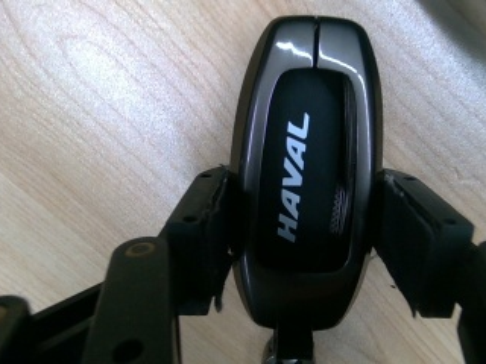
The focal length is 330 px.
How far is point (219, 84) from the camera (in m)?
0.096
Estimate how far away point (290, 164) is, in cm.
7.9
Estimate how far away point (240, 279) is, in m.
0.083
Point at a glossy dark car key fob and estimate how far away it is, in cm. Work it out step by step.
Location: (306, 146)
Edges: (231, 169), (374, 175)
Apparent size = sqrt((374 - 231)^2 + (175 - 169)^2) = 143 px
Physical size ≈ 3.4 cm
Depth = focal length * physical size / apparent size = 330 * 3.4 / 143 = 7.8 cm
